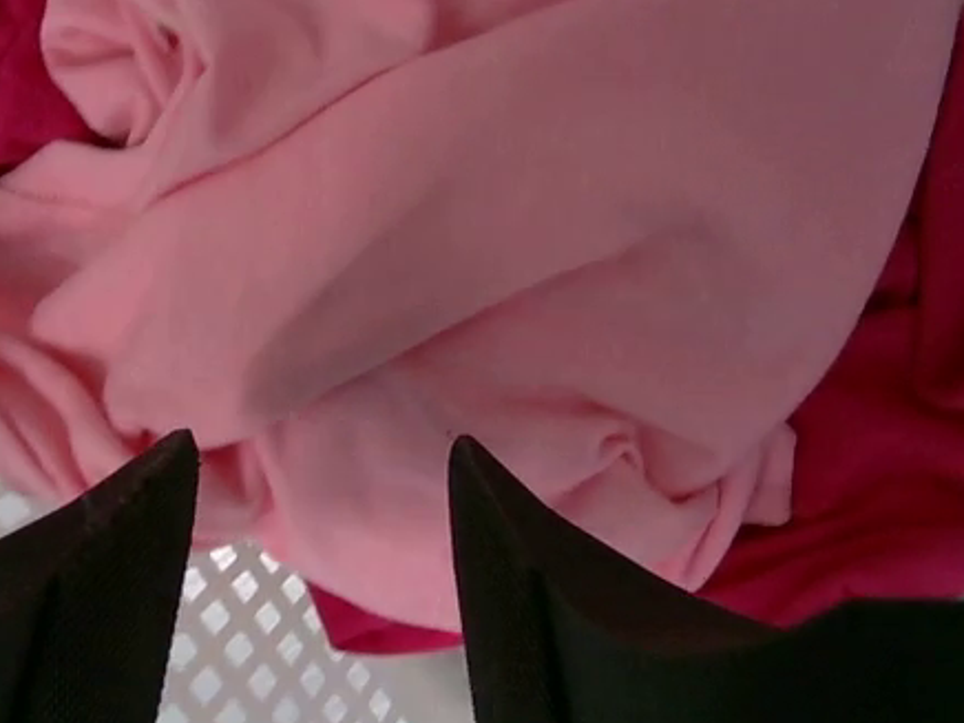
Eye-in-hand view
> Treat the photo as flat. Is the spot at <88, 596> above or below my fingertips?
below
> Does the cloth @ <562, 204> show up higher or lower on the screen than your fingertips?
higher
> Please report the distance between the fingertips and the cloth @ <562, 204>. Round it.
6 centimeters
